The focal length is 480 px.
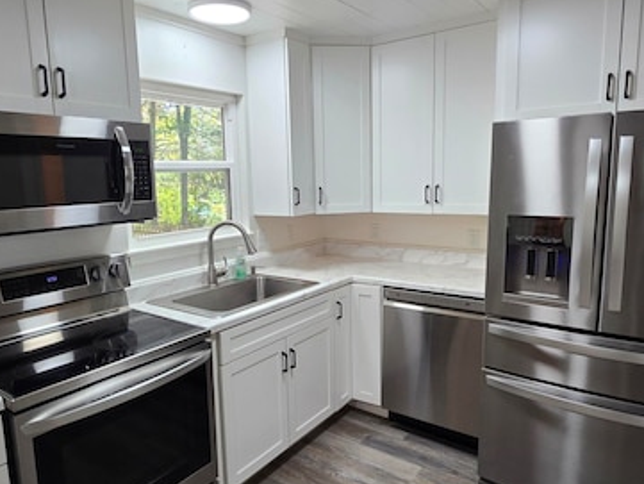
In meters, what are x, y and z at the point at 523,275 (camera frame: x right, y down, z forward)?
(0.89, 0.15, 2.18)

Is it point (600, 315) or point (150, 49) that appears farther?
point (150, 49)

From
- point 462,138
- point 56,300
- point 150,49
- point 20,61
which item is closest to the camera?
point 20,61

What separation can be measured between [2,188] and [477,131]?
2410 millimetres

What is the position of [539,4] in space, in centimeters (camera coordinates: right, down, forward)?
(98, -107, 224)

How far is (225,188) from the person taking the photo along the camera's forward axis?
3.05m

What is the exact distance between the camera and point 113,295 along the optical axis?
87.1 inches

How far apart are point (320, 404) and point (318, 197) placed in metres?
1.30

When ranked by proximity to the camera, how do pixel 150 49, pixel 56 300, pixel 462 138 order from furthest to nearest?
pixel 462 138 → pixel 150 49 → pixel 56 300

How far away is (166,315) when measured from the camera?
7.16ft

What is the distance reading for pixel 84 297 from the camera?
208 cm

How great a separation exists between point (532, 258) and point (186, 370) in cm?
155

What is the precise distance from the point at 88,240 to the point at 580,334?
7.20 ft

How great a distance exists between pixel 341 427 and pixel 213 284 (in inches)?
47.2

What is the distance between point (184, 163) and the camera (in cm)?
274

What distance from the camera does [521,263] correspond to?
2178 mm

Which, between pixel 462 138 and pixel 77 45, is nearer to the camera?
pixel 77 45

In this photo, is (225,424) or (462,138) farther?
(462,138)

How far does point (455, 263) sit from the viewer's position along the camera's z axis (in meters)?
3.22

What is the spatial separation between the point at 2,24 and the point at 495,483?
111 inches

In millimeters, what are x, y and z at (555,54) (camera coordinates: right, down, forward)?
(1044, -841, 2224)

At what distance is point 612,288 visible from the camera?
6.38ft

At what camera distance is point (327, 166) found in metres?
3.18
